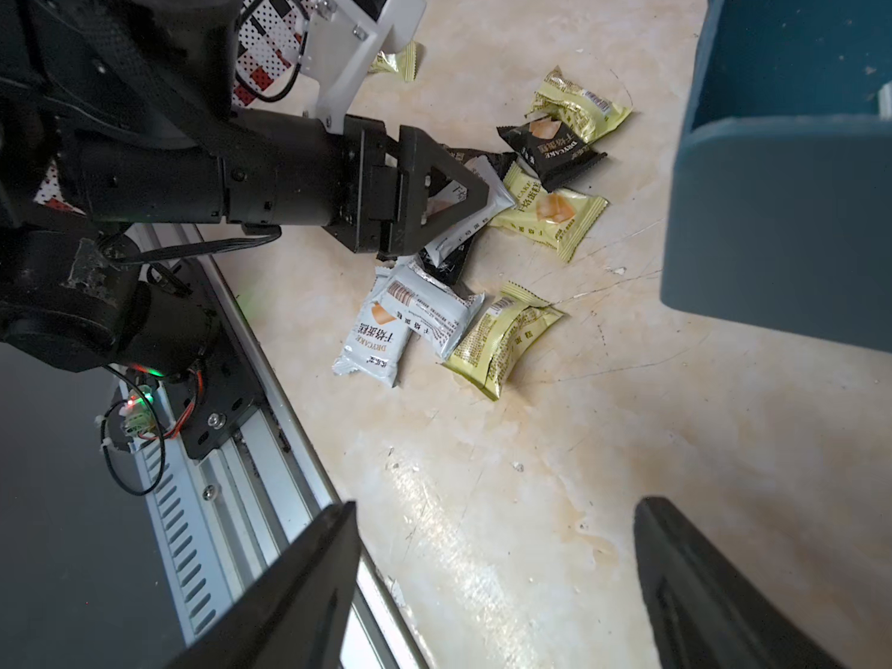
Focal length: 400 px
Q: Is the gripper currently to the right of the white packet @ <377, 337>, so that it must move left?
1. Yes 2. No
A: 1. Yes
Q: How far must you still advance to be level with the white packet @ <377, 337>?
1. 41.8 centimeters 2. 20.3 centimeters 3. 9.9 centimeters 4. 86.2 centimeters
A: 2. 20.3 centimeters
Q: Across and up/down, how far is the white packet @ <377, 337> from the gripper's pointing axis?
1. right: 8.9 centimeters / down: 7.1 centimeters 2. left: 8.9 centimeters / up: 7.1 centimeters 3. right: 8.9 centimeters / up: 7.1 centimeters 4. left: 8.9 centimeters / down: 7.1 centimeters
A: 4. left: 8.9 centimeters / down: 7.1 centimeters
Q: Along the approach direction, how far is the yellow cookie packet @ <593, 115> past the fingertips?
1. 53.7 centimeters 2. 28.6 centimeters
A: 2. 28.6 centimeters
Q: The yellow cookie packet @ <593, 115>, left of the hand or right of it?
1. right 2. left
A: 1. right
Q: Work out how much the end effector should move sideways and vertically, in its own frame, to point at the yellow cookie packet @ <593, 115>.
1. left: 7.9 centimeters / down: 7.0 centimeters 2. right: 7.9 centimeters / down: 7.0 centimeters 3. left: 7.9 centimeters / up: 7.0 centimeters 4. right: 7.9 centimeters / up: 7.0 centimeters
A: 4. right: 7.9 centimeters / up: 7.0 centimeters
